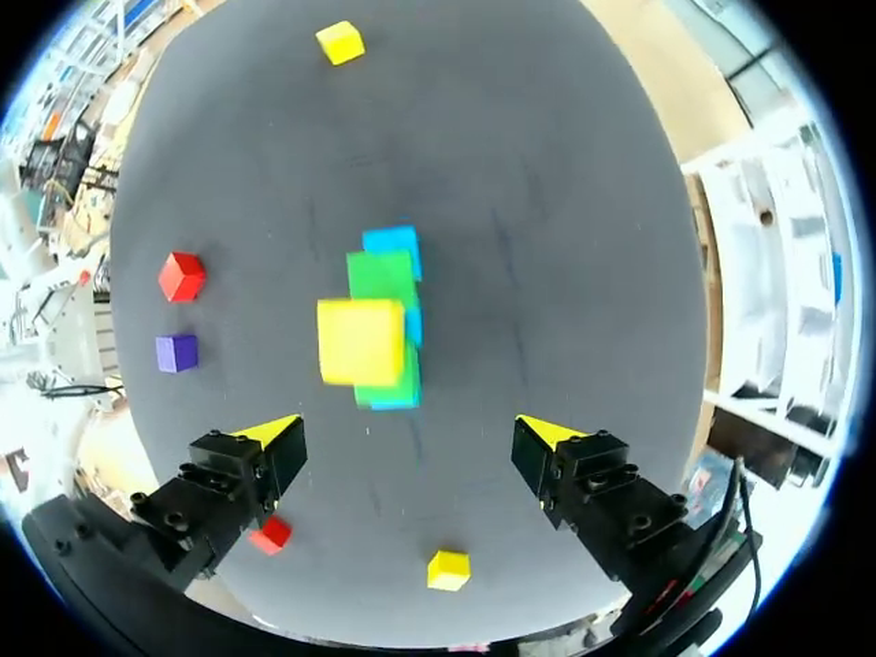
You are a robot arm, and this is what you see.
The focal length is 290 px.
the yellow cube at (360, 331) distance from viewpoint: 4 inches
